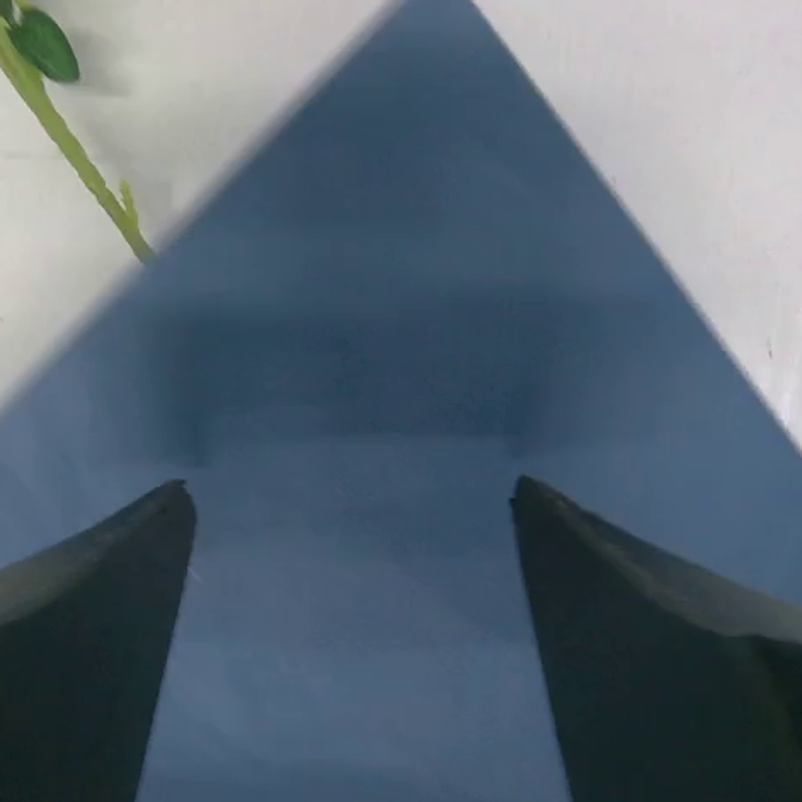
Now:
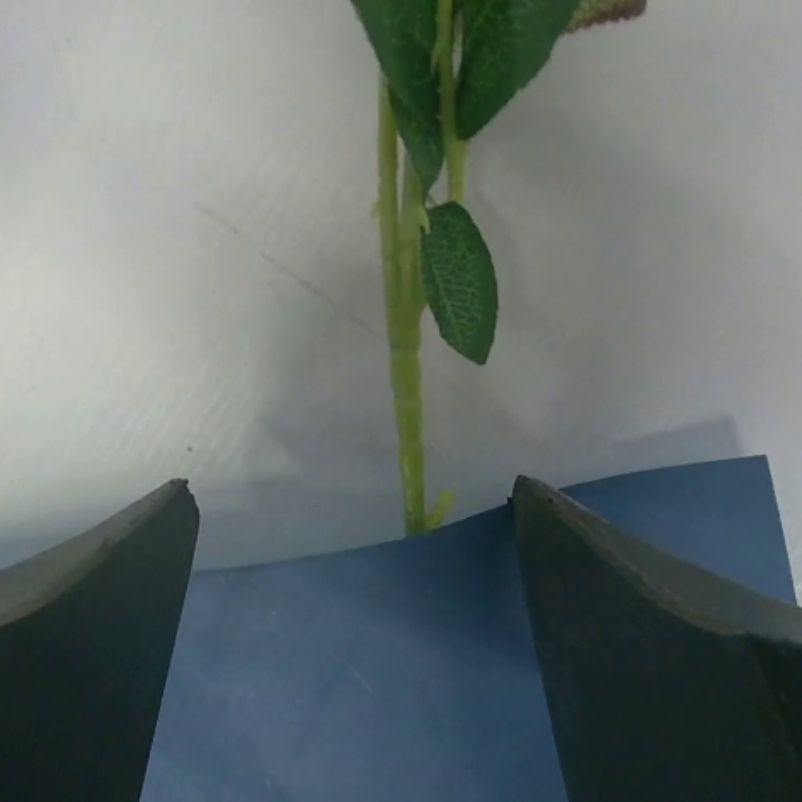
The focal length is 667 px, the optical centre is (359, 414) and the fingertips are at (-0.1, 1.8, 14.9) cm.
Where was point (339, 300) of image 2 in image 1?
[36, 151]
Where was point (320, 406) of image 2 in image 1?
[62, 226]
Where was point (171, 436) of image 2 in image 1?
out of view
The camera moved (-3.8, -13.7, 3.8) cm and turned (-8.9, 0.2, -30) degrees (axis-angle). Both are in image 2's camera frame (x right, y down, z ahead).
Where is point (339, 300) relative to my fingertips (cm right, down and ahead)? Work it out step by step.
Match in image 1: (36, 151)
Lens distortion: small
Corrected for the turn = (36, 151) rotated by (8.9, -0.2, 30) degrees = (222, -119)
Disparity in y = -119 − 300 = -419 px
Pixels from centre = -119 − 414 = -533 px
Depth = (focal length × move down − pixels from centre × move ahead) ÷ disparity = (667 × (-13.7) − (-533) × 3.8) ÷ (-419) = (-9137.9 − (-2025.4)) ÷ (-419) = -7112.5 ÷ (-419) = 17.0 cm
Right of the camera = (x − centre x) × depth ÷ focal length = (339 − 359) × 17.0 ÷ 667 = -0.5 cm
Down from the camera = (y − centre y) × depth ÷ focal length = (300 − 414) × 17.0 ÷ 667 = -2.9 cm
From the fingertips = (right, down, depth) − fingertips = (-0.5, -2.9, 17.0) − (-0.1, 1.8, 14.9) = (-0.4, -4.7, 2.1) cm
Between the fingers? no
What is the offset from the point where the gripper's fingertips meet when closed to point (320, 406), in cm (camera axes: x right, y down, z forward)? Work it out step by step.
Match in image 1: (62, 226)
Lens distortion: small
Corrected for the turn = (62, 226) rotated by (8.9, -0.2, 30) degrees = (209, -25)
Disparity in y = -25 − 406 = -431 px
Pixels from centre = -25 − 414 = -439 px
Depth = (focal length × move down − pixels from centre × move ahead) ÷ disparity = (667 × (-13.7) − (-439) × 3.8) ÷ (-431) = (-9137.9 − (-1668.2)) ÷ (-431) = -7469.7 ÷ (-431) = 17.3 cm
Right of the camera = (x − centre x) × depth ÷ focal length = (320 − 359) × 17.3 ÷ 667 = -1.0 cm
Down from the camera = (y − centre y) × depth ÷ focal length = (406 − 414) × 17.3 ÷ 667 = -0.2 cm
From the fingertips = (right, down, depth) − fingertips = (-1.0, -0.2, 17.3) − (-0.1, 1.8, 14.9) = (-0.9, -2.0, 2.4) cm
Between the fingers? no
